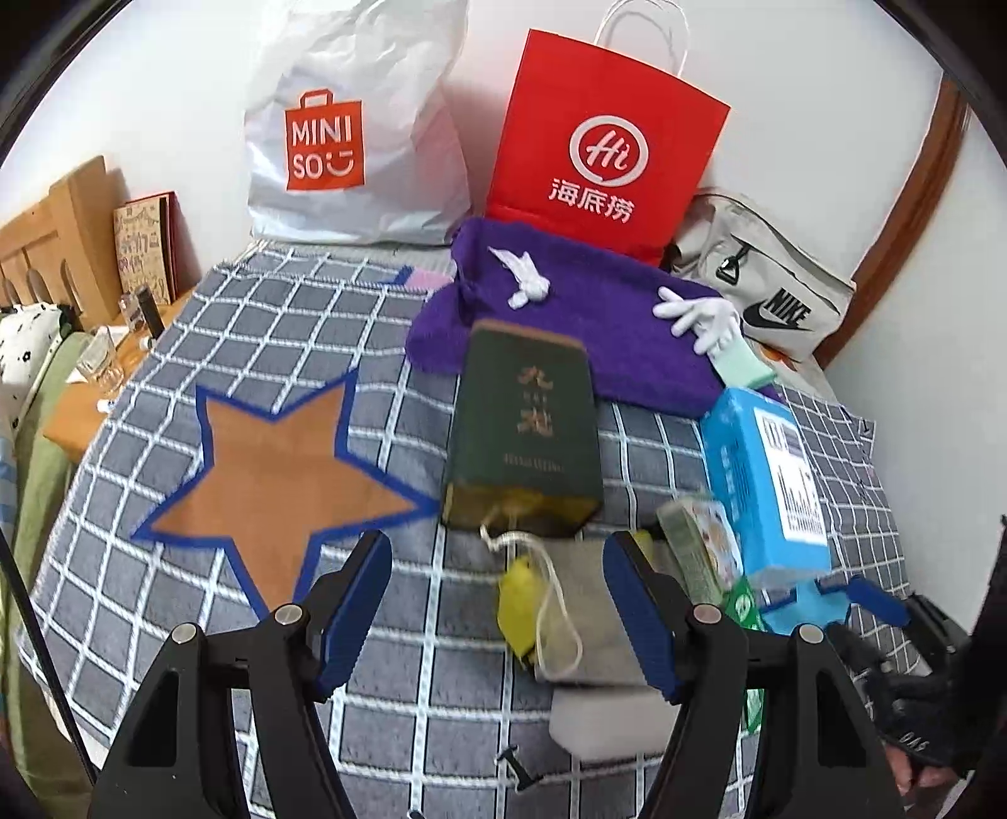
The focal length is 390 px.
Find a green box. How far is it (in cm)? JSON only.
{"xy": [525, 422], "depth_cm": 19.8}
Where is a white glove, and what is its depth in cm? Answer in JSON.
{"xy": [698, 318], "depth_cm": 37.7}
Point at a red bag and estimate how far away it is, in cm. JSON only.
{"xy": [603, 138], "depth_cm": 30.3}
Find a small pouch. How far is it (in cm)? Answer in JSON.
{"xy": [566, 605], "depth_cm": 16.3}
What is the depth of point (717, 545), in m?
0.203
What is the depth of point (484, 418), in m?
0.194
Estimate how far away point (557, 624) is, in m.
0.158
